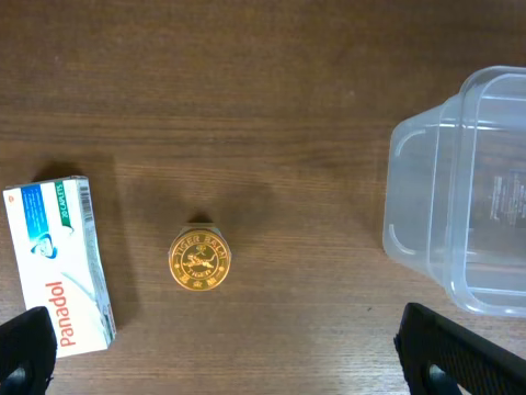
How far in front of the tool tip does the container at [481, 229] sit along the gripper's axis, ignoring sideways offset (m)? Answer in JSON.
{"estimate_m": 0.180}
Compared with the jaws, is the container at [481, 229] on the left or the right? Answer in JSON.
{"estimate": "right"}
